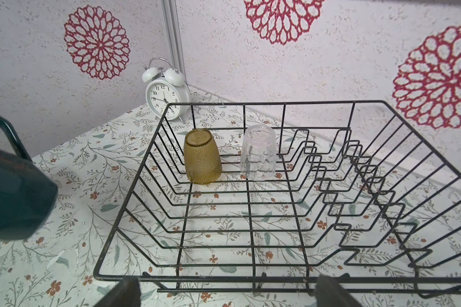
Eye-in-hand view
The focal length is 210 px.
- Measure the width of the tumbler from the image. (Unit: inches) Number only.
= 2.6
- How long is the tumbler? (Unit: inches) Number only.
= 4.0
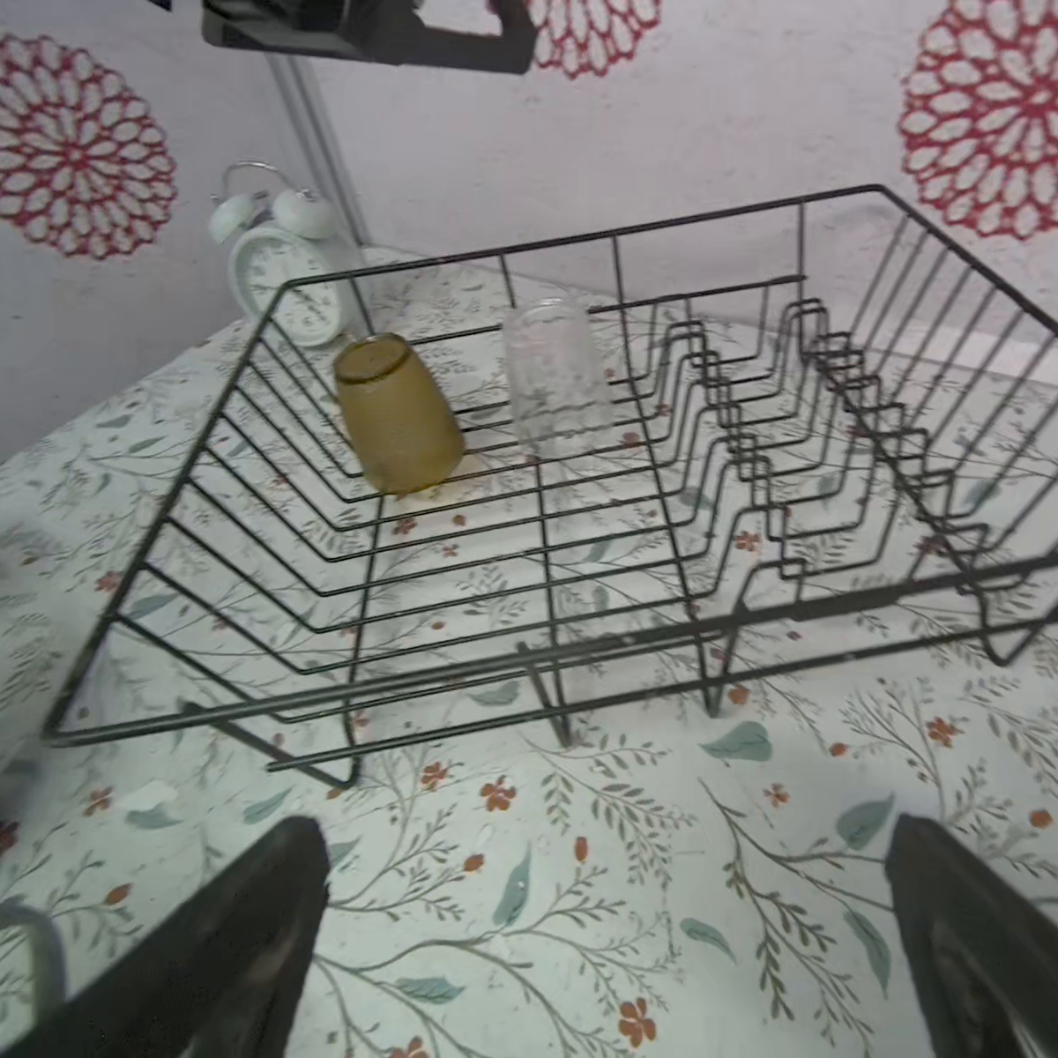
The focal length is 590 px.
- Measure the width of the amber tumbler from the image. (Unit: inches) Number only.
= 2.6
